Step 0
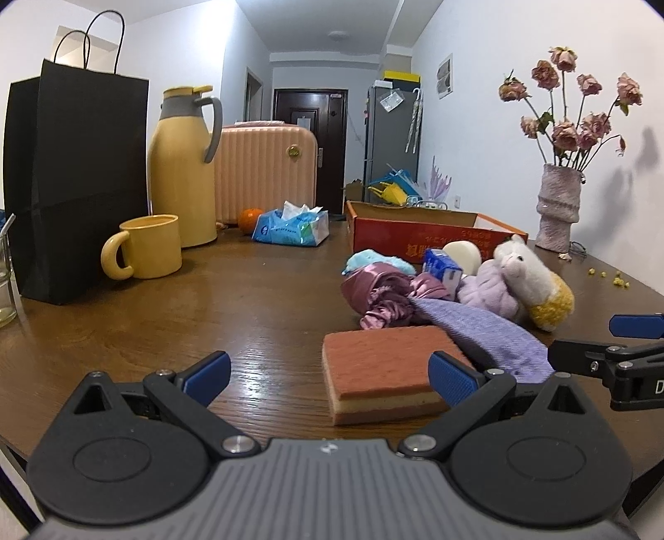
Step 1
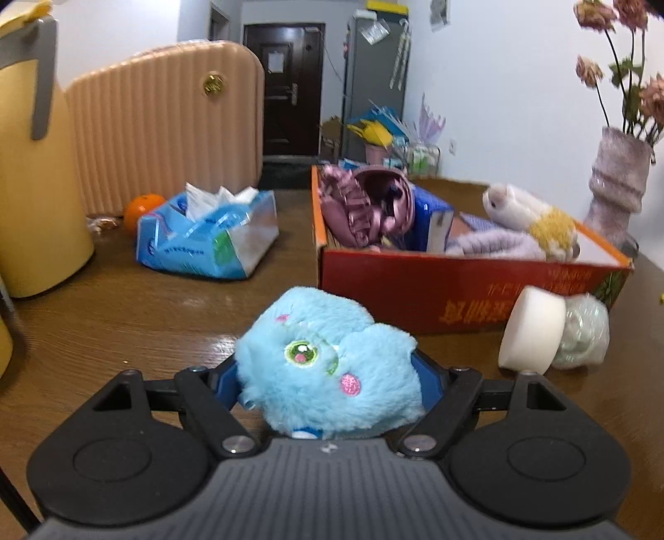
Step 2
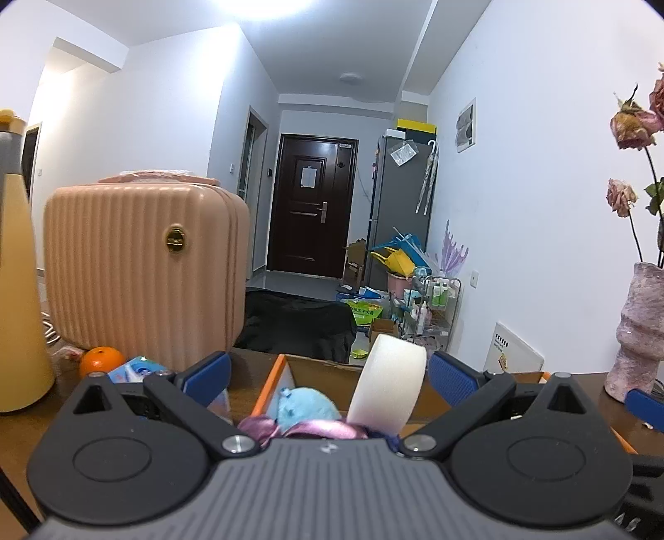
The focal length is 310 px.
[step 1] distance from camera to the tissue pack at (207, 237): 26.2cm
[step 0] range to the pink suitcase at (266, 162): 65.8cm
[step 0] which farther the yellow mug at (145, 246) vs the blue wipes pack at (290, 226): The blue wipes pack
